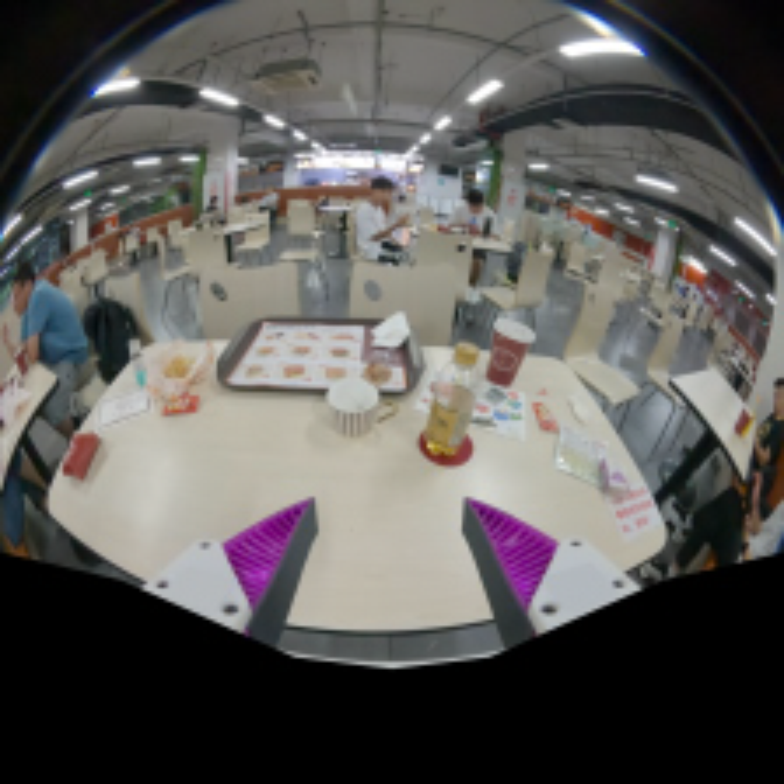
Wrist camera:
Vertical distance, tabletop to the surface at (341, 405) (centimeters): 5
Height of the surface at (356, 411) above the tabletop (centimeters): 5
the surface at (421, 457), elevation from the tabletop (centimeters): 0
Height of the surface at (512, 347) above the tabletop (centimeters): 10
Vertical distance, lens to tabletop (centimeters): 36
